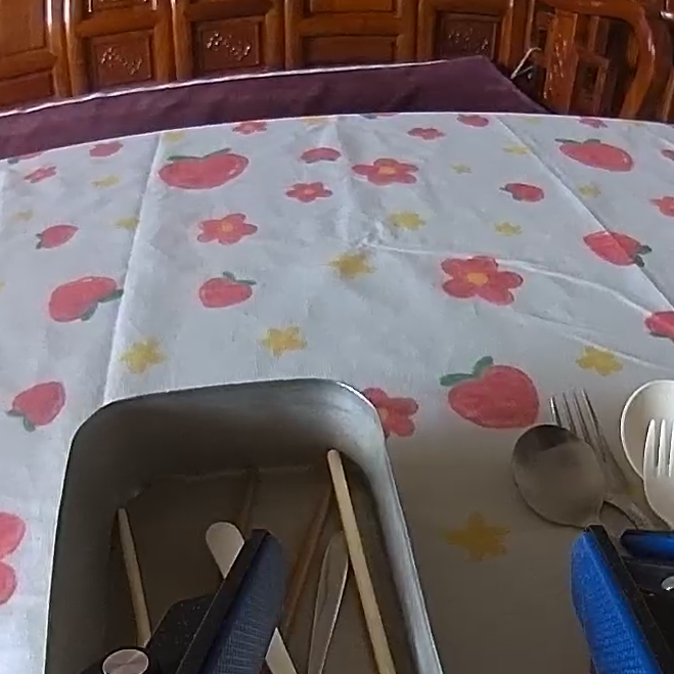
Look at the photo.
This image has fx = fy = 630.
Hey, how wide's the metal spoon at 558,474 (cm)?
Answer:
~4.8 centimeters
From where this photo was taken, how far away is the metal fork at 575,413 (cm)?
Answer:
~32.7 centimeters
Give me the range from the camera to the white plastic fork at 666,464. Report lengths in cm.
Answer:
~28.4 centimeters
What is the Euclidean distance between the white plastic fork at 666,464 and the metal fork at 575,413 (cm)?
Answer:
~6.0 centimeters
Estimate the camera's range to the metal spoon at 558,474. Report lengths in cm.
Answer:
~28.5 centimeters
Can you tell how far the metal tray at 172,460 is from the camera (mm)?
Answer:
~260 millimeters
